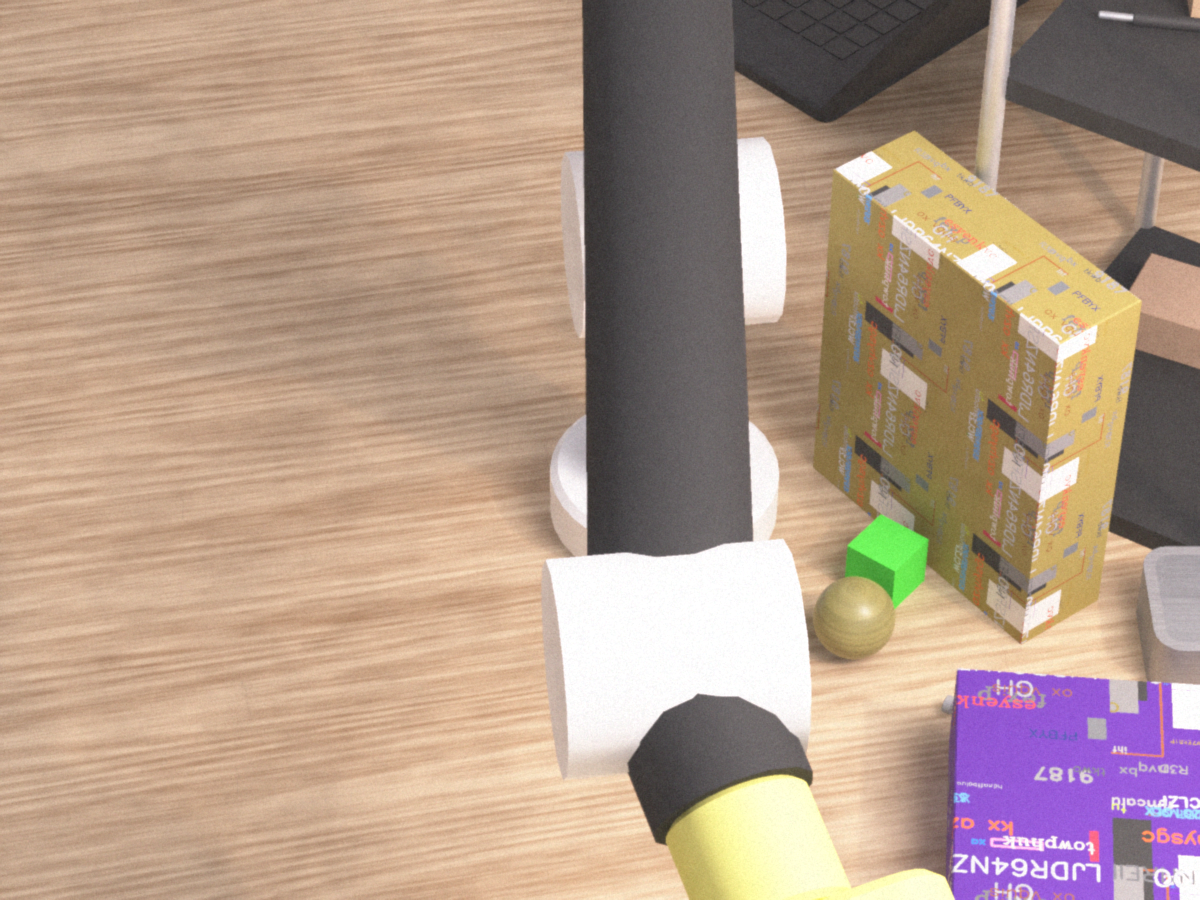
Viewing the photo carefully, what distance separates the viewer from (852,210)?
1833 mm

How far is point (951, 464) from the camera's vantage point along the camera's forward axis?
1.858 m

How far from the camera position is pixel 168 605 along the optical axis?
1.893 m

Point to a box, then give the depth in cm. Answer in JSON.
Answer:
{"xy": [972, 382], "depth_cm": 181.0}

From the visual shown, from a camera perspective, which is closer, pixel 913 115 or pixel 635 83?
pixel 635 83

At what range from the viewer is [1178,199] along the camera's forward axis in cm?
215.0

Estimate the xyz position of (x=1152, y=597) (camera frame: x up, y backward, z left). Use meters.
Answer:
(-0.076, -1.853, -0.285)

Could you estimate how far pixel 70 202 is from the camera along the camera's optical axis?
213.8 centimetres

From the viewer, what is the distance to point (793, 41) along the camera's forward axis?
224.2 cm

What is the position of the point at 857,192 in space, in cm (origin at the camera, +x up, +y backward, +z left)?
(13.1, -182.2, -13.1)

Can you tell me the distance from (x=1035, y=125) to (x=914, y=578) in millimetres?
416

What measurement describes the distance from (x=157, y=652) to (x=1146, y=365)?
578 millimetres

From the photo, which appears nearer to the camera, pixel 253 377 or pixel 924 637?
pixel 924 637

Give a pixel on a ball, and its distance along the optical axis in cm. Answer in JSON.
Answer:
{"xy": [854, 617], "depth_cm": 183.9}

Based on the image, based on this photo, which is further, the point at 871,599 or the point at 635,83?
the point at 871,599

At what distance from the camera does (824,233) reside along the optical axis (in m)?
2.123

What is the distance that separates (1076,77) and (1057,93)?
0.017 meters

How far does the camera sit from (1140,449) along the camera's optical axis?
196.8cm

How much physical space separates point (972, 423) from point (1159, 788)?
0.708ft
